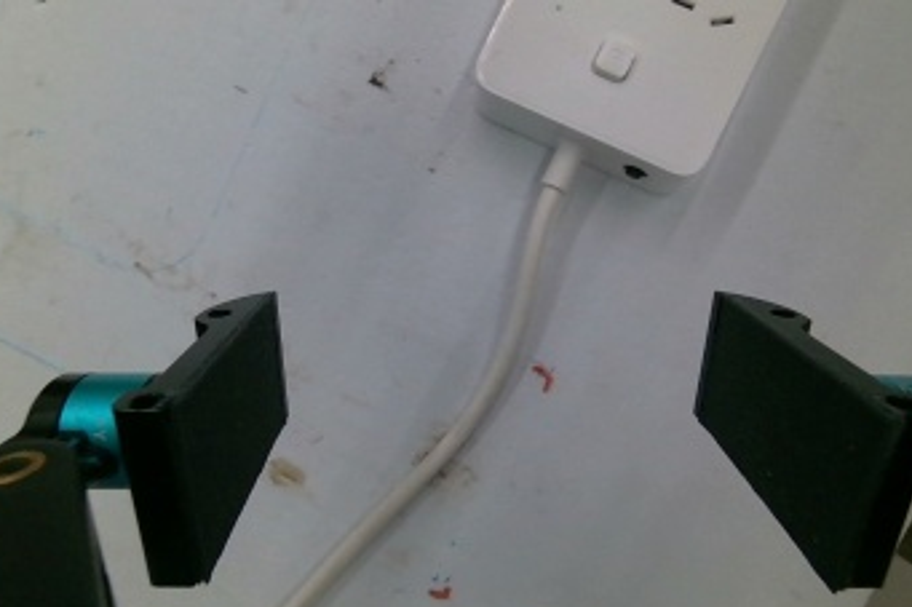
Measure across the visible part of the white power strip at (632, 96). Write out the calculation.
Real span ≈ 8.6 cm
Edges: (482, 96), (739, 96)
Span in pixels = 739 - 482 = 257 px
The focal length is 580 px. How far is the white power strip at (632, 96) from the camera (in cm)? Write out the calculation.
Distance = focal length · real span / span in pixels = 580 · 8.6 / 257 = 19.4 cm
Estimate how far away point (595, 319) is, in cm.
22.4
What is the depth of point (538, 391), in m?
0.226
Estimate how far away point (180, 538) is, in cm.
7.6
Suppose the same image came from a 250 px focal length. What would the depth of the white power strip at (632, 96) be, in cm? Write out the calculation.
Distance = focal length · real span / span in pixels = 250 · 8.6 / 257 = 8.4 cm
